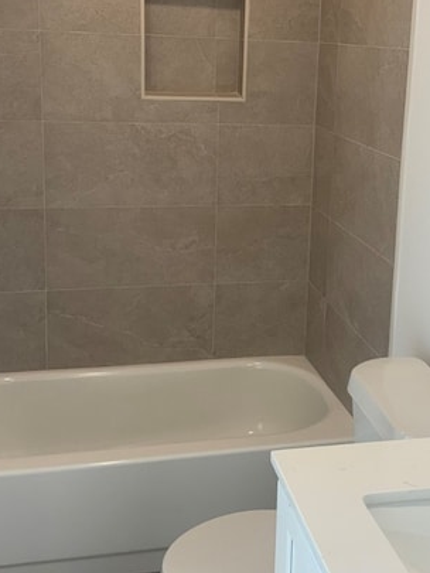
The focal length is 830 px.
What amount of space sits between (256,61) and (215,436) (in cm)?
136

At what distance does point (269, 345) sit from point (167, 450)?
32.0 inches

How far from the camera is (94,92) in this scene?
9.10 ft

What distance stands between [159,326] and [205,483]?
0.73 m

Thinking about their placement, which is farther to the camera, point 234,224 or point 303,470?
point 234,224

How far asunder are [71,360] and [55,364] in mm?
55

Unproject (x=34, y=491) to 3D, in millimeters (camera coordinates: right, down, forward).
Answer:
(-496, 563, 2421)

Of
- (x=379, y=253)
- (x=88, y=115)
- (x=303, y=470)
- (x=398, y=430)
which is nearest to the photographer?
(x=303, y=470)

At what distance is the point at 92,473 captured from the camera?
2440mm

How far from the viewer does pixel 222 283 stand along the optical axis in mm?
3084

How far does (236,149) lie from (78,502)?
128 cm

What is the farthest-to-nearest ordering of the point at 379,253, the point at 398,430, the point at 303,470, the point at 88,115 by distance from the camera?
the point at 88,115 > the point at 379,253 > the point at 398,430 > the point at 303,470

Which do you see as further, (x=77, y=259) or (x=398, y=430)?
(x=77, y=259)

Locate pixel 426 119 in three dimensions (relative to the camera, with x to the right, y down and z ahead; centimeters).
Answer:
(53, -42, 202)

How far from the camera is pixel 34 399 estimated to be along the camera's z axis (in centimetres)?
299

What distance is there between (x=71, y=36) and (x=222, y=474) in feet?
4.81

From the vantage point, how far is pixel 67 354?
3.05 meters

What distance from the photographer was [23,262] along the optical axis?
291cm

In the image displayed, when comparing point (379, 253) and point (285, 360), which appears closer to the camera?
point (379, 253)

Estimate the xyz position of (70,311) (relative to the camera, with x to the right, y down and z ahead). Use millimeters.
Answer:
(-507, 85, 3002)

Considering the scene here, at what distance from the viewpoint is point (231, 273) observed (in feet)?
10.1

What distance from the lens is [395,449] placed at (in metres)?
1.44

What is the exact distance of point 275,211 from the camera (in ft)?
9.91
